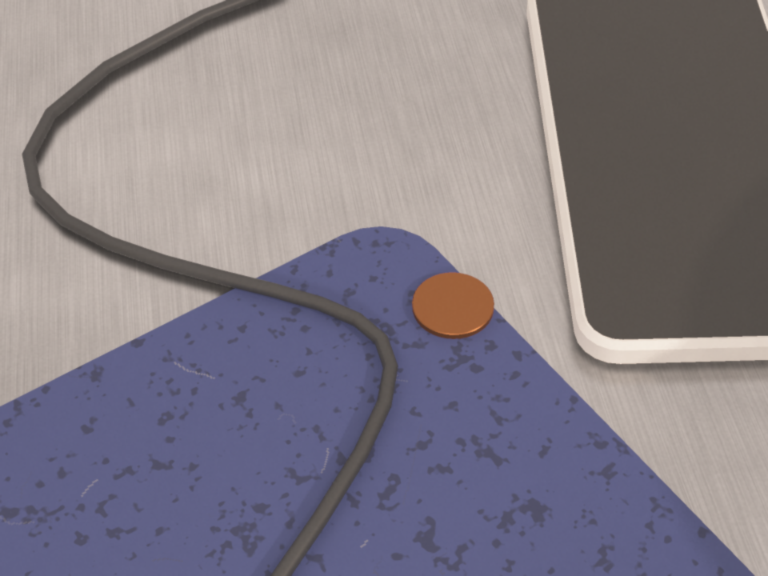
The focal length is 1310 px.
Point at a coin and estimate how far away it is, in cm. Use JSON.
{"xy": [453, 306], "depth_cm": 32.0}
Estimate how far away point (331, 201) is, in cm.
34.7
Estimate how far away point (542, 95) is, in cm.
36.4
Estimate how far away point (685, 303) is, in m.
0.312
